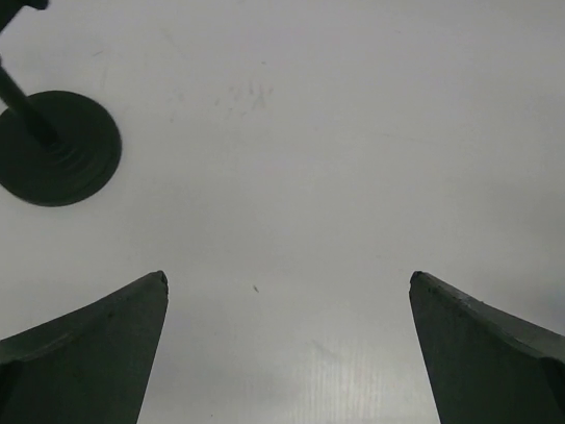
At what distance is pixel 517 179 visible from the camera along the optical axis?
418mm

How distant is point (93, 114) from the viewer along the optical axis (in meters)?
0.385

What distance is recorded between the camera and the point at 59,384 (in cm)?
8.0

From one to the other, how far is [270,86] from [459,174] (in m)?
0.214

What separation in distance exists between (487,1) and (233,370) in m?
0.509

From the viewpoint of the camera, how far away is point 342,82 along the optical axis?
0.439m

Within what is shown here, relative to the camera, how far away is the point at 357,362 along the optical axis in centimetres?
34.2

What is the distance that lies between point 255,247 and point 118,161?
0.495ft

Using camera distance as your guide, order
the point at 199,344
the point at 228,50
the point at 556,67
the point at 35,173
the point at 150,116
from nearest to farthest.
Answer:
1. the point at 199,344
2. the point at 35,173
3. the point at 150,116
4. the point at 228,50
5. the point at 556,67

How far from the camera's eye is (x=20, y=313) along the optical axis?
1.092ft

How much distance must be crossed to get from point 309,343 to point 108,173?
0.235 meters

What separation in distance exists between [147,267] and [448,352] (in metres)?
0.295

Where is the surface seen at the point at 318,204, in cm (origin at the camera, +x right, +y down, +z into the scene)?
(3.5, -0.7, 38.9)

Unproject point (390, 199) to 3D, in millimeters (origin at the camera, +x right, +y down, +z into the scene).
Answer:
(106, -12, 398)

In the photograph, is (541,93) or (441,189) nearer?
(441,189)

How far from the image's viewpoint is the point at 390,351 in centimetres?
34.7

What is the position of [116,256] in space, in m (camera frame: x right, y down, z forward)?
(-0.145, 0.039, 0.356)

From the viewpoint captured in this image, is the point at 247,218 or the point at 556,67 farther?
the point at 556,67

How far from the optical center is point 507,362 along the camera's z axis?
7.9 centimetres

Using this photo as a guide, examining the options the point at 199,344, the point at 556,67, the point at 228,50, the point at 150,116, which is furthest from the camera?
the point at 556,67

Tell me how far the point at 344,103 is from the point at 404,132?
6.9 cm

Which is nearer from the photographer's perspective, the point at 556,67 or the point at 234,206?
the point at 234,206

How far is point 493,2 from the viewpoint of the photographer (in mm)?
497
